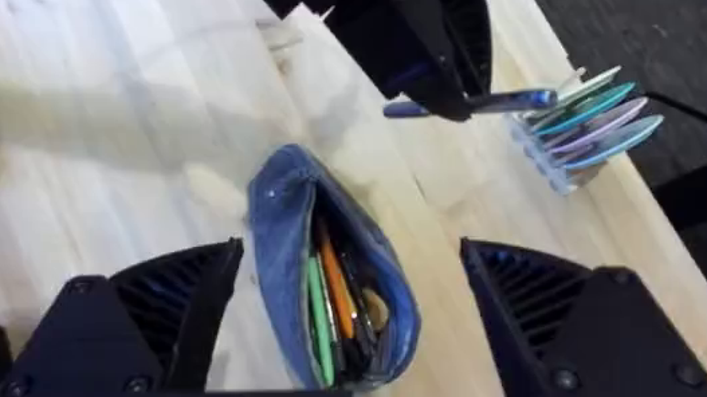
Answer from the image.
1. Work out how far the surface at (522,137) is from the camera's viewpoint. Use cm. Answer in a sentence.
From the viewpoint of this photo, the surface at (522,137) is 61.5 cm away.
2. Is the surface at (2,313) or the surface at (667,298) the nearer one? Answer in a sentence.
Comparing the surface at (2,313) and the surface at (667,298), the smaller distance from the camera belongs to the surface at (2,313).
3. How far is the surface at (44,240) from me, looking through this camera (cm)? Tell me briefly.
The surface at (44,240) is at a depth of 42.2 cm.
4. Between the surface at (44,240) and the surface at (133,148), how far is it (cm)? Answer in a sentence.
The Euclidean distance from the surface at (133,148) to the surface at (44,240) measures 11.4 cm.
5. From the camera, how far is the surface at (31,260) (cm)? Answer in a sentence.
Relative to the camera, the surface at (31,260) sits at a depth of 41.4 cm.
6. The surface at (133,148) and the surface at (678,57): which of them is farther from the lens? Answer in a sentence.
Checking the surface at (133,148) against the surface at (678,57), the farther from the camera turns out to be the surface at (678,57).
